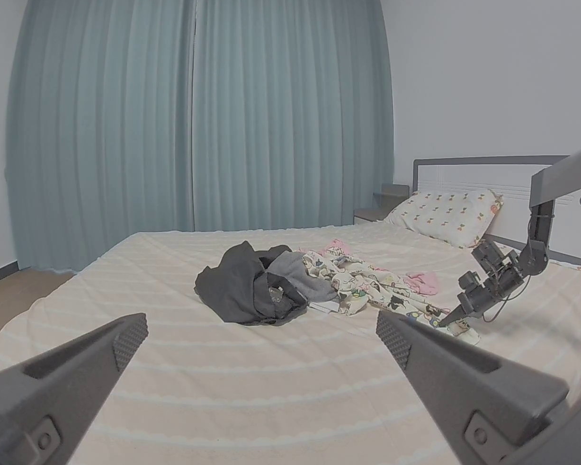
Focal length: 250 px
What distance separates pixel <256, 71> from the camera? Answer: 1.54 metres
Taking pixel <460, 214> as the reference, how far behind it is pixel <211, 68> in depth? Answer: 0.28 metres
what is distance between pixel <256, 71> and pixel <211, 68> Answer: 0.33 metres
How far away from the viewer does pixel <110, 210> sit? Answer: 1.51 metres
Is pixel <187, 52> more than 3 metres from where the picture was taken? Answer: no
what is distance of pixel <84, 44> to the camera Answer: 1.11 metres
